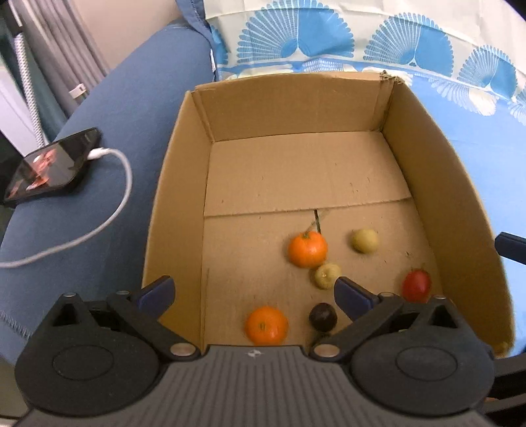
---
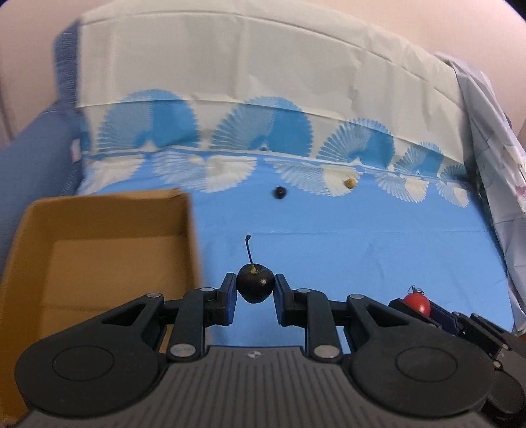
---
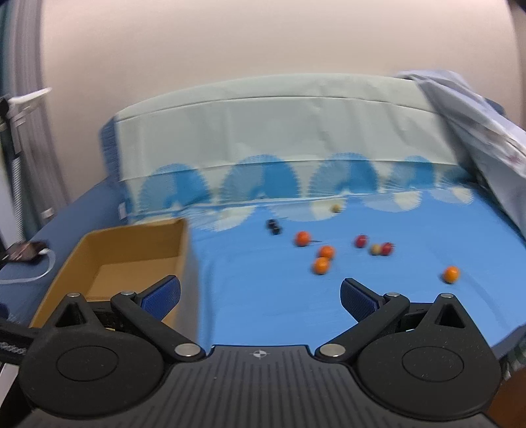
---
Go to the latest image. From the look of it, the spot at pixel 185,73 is 80 centimeters from the camera.
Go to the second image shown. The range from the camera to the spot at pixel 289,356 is 6 centimeters.
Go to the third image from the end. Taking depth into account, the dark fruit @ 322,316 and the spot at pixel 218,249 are 14 centimeters apart.
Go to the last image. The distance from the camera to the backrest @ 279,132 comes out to 78 centimeters.
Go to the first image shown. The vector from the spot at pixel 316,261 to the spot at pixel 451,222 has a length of 15 centimeters.
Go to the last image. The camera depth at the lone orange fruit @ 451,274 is 44 centimeters.
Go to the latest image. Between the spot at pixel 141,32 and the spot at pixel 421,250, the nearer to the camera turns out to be the spot at pixel 421,250.
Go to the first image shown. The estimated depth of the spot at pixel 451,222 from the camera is 19 centimeters.
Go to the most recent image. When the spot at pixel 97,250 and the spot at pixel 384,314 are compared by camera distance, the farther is the spot at pixel 97,250.
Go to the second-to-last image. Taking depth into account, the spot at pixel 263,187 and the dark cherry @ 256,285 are 44 centimeters apart.
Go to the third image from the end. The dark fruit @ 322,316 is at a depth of 21 centimeters.
